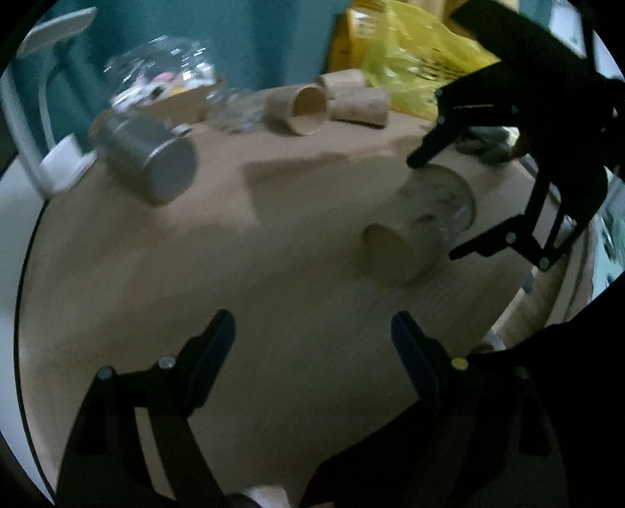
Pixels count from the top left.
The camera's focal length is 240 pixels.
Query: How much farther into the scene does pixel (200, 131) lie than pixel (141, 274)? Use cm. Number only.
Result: 15.0
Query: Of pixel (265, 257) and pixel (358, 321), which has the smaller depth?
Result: pixel (358, 321)
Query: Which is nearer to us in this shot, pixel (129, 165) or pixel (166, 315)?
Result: pixel (166, 315)
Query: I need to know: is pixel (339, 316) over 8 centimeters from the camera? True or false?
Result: true
